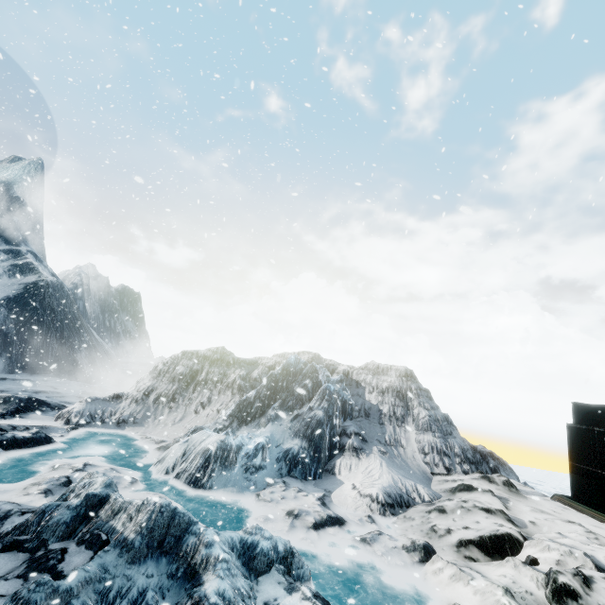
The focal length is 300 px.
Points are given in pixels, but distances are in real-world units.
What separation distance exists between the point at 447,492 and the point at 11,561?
40.6 ft

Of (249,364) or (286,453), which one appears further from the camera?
(249,364)

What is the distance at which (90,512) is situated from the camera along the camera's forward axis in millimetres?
5688

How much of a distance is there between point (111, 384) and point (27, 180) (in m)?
41.5

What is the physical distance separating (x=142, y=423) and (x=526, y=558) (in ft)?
53.9

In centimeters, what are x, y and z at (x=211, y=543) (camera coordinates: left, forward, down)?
(162, 537, 427)

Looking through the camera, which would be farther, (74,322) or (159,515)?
(74,322)

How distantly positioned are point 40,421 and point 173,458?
8.81 metres

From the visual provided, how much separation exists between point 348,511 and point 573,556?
18.5ft

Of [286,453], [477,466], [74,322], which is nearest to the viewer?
[286,453]

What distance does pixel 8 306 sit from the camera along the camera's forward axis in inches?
1208

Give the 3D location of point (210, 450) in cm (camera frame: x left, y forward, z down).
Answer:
(318, 1042, 510)

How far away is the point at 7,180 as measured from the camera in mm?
48781

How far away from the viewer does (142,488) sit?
30.3ft

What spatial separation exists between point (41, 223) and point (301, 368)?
196ft

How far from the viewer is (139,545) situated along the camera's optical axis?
199 inches

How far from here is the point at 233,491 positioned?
9.72m

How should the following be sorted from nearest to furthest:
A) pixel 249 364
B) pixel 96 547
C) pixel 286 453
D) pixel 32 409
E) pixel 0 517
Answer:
pixel 96 547 < pixel 0 517 < pixel 286 453 < pixel 32 409 < pixel 249 364

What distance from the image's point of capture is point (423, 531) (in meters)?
8.55

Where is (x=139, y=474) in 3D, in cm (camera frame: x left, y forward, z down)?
(555, 1029, 584)

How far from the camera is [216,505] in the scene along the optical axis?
9180 mm

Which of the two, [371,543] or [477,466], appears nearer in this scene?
[371,543]

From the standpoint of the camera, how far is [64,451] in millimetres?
11609
